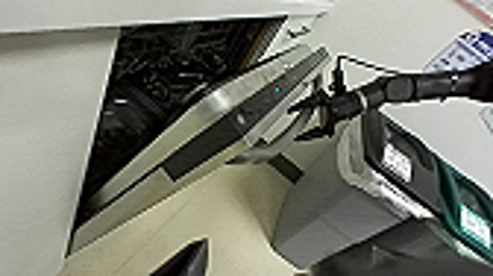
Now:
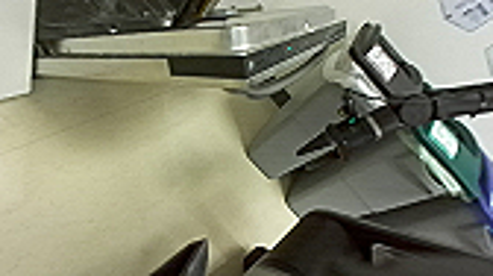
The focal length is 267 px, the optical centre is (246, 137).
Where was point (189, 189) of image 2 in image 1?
hidden
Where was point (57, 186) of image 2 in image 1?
out of view
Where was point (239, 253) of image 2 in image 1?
out of view
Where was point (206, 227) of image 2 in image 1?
out of view
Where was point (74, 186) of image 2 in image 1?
out of view
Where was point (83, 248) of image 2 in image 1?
out of view
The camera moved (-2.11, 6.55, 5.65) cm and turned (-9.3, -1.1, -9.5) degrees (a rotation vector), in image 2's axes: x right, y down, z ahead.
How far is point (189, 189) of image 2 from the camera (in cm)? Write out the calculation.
Same point in image 1: hidden, so can't triangulate
Depth ≈ 102.6 cm
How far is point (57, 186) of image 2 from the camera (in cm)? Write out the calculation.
Same point in image 1: out of view, so can't triangulate
Depth ≈ 77.0 cm
